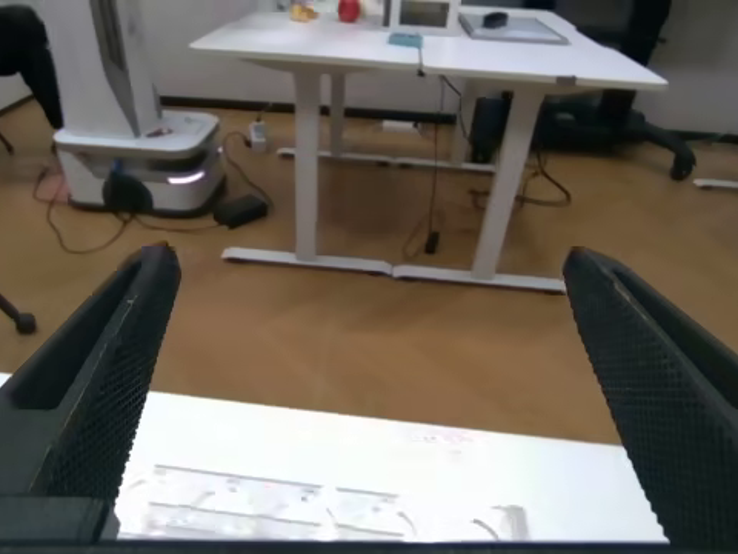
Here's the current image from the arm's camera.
In camera coordinates, the spot at pixel 29,126 has a depth of 2.58 meters.
The spot at pixel 389,530 appears at a camera distance of 0.22 meters.
distance from the spot at pixel 29,126 to the spot at pixel 192,288 is roughly 1.84 meters
The camera sees the spot at pixel 217,159 at a depth of 2.05 meters.
Between the spot at pixel 721,120 and the spot at pixel 29,33, the nearer to the camera turns out to be the spot at pixel 29,33.
The distance between the lens and the spot at pixel 192,288 is 1.58 meters.
The camera is separated from the spot at pixel 93,108 by 1.76 meters.
